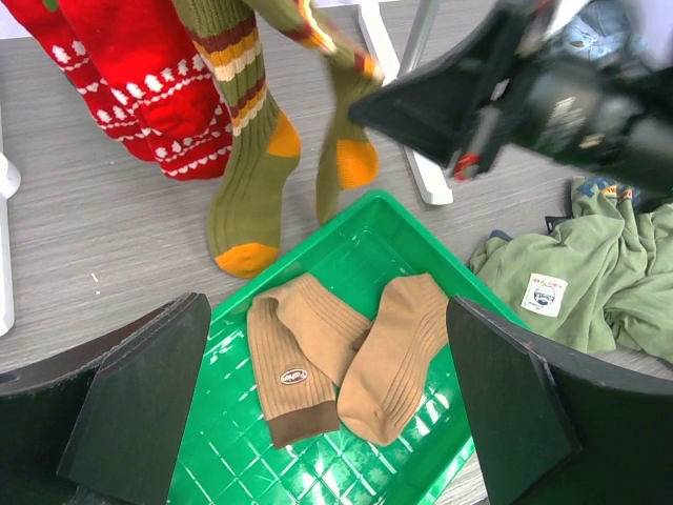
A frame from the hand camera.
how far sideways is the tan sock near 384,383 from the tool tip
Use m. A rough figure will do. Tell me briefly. 0.05 meters to the right.
